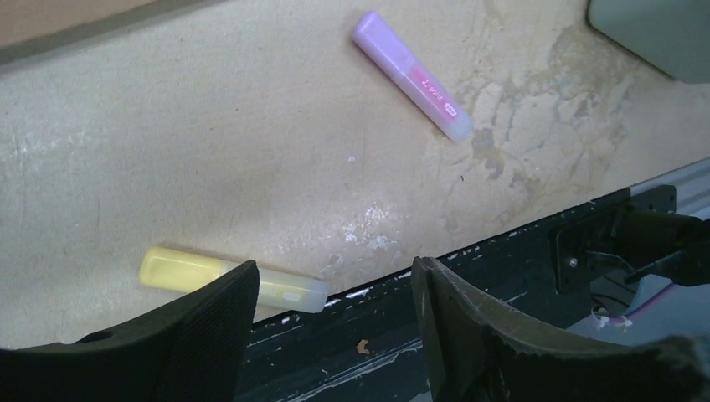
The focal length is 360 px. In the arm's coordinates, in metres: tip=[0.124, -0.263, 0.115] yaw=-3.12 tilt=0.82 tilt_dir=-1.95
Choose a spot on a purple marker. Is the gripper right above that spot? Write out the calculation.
Purple marker: pixel (376, 38)
Going straight down, the gripper lands at: (286, 223)
Error right in the picture: about 0.057 m
Error up in the picture: about 0.125 m
Picture right, in the arm's axes = (cos(yaw), sin(yaw)) = (cos(-3.12), sin(-3.12)) = (-1.000, -0.022)
Picture up, in the arm's axes = (-sin(yaw), cos(yaw)) = (0.022, -1.000)
Move = error right * picture right + error up * picture up = 0.057 * (-1.000, -0.022) + 0.125 * (0.022, -1.000) = (-0.054, -0.126) m
New position = tip + move = (0.124, -0.263) + (-0.054, -0.126) = (0.070, -0.389) m
Distance to move = sqrt((-0.054)^2 + (-0.126)^2) = 0.137 m
Lined up (within 0.02 m)? 0.137 >= 0.02, so no
